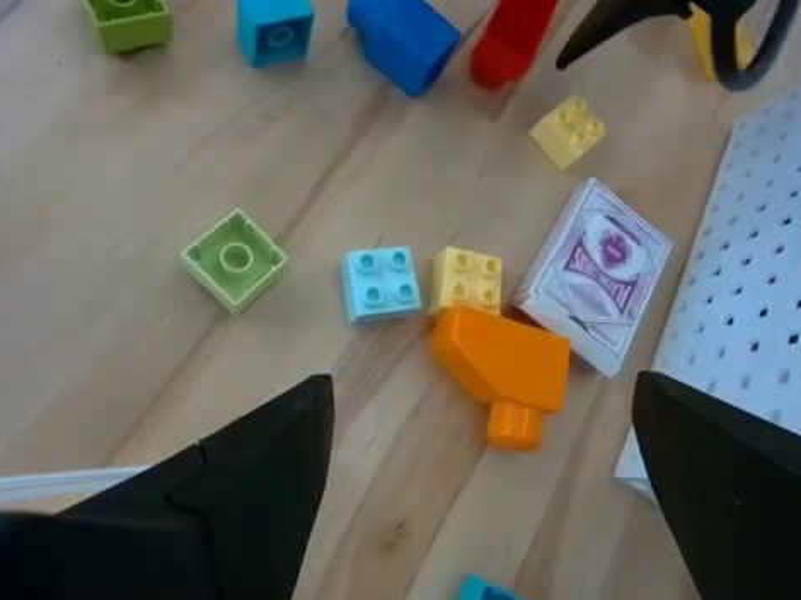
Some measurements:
**Which of the orange block seen at (505,365) or the light blue block seen at (384,282) does not have the other one to its right, from the camera's view?
(A) the orange block
(B) the light blue block**
A

**Is the list [the orange block seen at (505,365), the light blue block seen at (384,282)] already sorted by image x from smallest to largest, with x growing rightward?
(A) yes
(B) no**
B

**In a y-up frame laid over the photo, is the y component of the offset vector from the playing card seen at (599,270) toward the orange block seen at (505,365) negative or positive?
(A) negative
(B) positive**
A

**If the gripper and the playing card seen at (599,270) were listed in the camera's left-to-right order, would the playing card seen at (599,270) come first?
(A) no
(B) yes**
A

